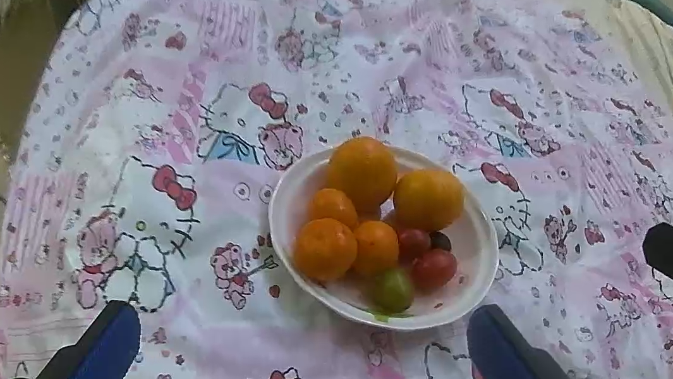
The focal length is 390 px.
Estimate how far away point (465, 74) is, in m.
0.510
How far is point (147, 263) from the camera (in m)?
0.265
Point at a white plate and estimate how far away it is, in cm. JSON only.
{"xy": [474, 238], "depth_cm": 32.6}
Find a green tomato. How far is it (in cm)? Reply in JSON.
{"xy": [393, 292], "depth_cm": 27.1}
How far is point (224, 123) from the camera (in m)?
0.382
